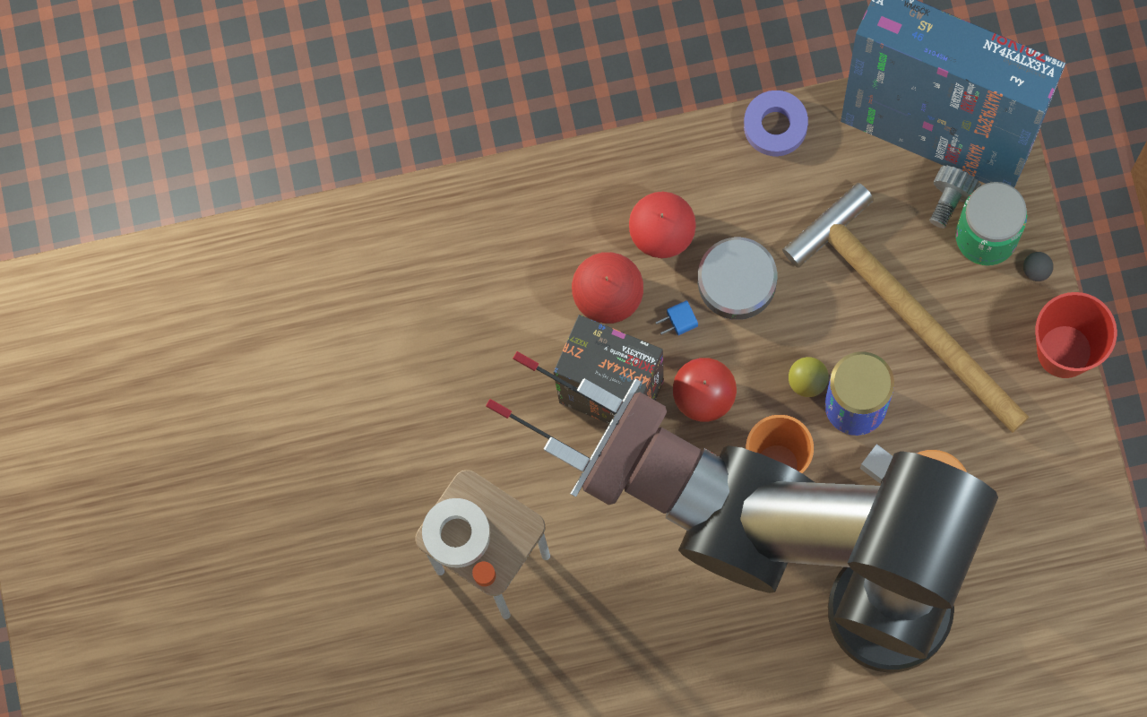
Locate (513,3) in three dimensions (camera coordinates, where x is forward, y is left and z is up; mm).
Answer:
(4060, 83, 486)

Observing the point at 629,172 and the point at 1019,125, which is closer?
the point at 1019,125

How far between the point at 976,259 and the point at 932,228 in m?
0.064

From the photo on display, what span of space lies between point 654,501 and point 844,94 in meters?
0.663

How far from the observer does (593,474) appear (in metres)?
2.787

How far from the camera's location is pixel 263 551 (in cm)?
316.4

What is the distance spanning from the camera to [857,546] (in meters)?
2.614

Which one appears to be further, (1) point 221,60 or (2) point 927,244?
(1) point 221,60

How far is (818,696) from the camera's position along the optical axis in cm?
310.9

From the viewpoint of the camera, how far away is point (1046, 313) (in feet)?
10.206

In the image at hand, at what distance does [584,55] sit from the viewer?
4.040 metres

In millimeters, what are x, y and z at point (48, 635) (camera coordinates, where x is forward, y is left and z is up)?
(3153, 557, -294)

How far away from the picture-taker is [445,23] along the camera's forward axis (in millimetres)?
4057

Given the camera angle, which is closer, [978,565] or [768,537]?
[768,537]

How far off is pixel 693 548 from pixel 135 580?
698 millimetres

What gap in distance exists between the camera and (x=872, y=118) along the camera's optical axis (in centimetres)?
318.5

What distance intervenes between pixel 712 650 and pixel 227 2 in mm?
1387
